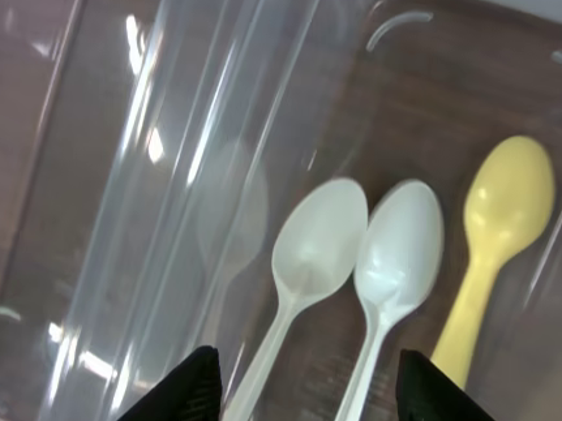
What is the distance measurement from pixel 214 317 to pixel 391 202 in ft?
0.346

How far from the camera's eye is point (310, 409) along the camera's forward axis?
0.204 m

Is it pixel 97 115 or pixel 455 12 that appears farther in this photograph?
pixel 97 115

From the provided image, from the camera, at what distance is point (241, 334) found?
21.2 centimetres

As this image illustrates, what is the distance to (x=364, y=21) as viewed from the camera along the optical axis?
0.194 m

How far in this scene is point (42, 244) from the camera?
0.239 m

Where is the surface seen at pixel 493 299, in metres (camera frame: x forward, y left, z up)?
(0.183, -0.096, -0.040)

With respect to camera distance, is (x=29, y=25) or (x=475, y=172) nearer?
(x=475, y=172)

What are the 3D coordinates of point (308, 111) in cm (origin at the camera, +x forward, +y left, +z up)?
(20.1, -1.3, 4.7)

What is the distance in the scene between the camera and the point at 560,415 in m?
0.178

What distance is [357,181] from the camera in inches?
7.73

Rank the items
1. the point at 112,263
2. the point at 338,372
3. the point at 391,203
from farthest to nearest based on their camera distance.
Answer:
the point at 112,263 → the point at 338,372 → the point at 391,203

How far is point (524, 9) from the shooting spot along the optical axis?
17.7 centimetres

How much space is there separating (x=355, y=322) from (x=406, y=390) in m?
0.115

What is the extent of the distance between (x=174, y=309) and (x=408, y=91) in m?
0.157

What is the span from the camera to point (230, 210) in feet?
0.696

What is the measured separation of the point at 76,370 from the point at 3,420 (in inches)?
2.27

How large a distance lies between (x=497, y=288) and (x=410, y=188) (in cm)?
6.1

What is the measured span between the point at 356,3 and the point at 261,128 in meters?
0.073

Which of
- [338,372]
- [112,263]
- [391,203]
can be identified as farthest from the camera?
[112,263]

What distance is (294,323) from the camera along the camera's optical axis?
205 millimetres

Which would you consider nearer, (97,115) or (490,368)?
(490,368)

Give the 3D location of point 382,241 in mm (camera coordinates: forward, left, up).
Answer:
(177, -43, -13)
